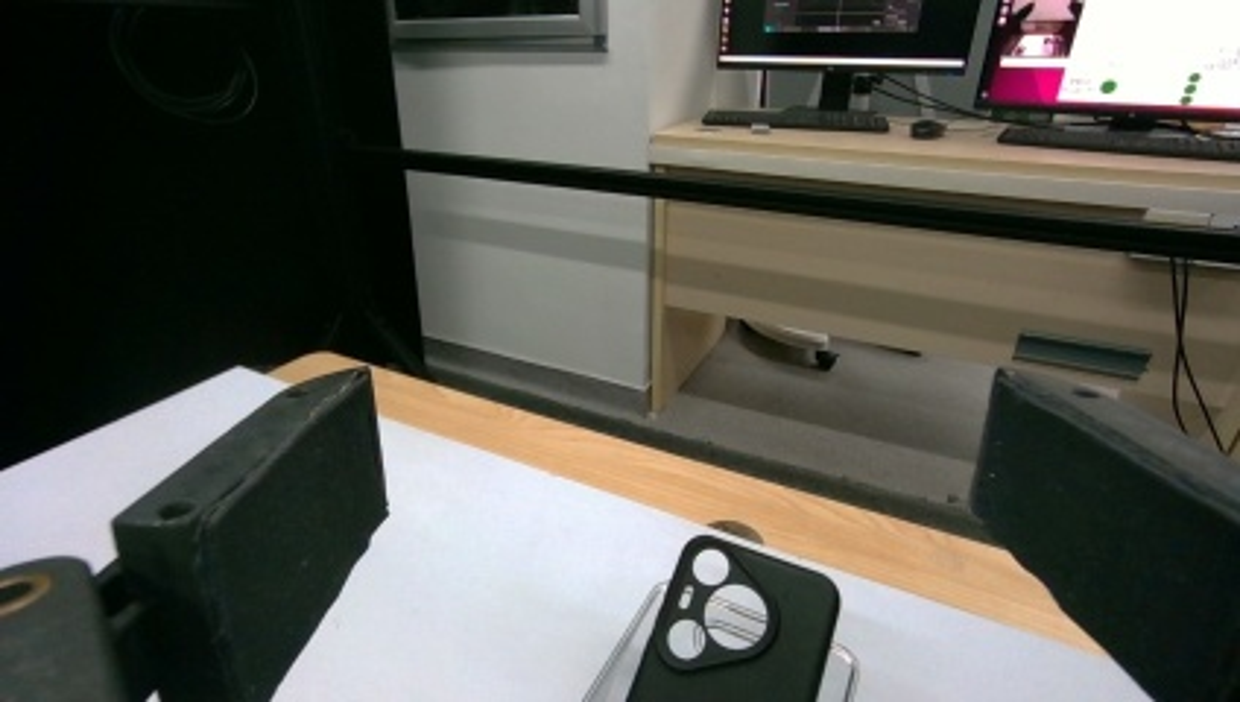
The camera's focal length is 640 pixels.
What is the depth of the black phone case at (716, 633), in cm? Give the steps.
Physical size: about 7.5 cm
Edge pixels: (659, 614), (822, 669)
Size in pixels = sqrt((822 - 659)^2 + (669 - 614)^2) = 172 px
Distance from the camera = focal length * physical size / size in pixels = 640 * 7.5 / 172 = 27.9 cm
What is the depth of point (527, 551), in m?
0.441
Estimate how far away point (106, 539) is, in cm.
45.1
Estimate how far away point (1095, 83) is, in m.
1.342
